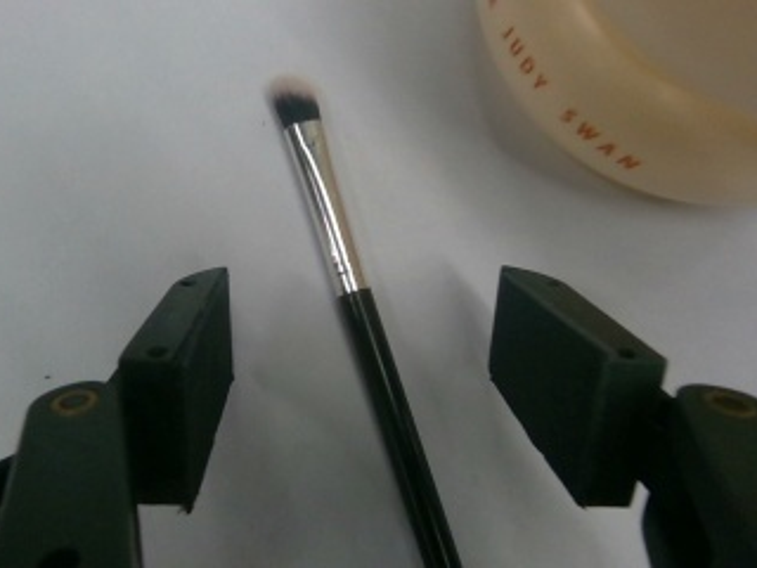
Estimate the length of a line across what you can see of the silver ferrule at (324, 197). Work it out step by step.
Actual size ≈ 4.2 cm
Edge pixels: (301, 124), (355, 291)
Apparent size = √((355 − 301)² + (291 − 124)²) = 176 px
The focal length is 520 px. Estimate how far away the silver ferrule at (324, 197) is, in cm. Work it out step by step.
Depth = focal length × actual size ÷ apparent size = 520 × 4.2 ÷ 176 = 12.4 cm
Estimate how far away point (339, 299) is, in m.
0.117
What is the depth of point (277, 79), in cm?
12.5
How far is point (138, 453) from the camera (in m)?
0.069
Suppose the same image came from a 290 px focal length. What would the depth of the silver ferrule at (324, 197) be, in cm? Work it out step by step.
Depth = focal length × actual size ÷ apparent size = 290 × 4.2 ÷ 176 = 6.9 cm
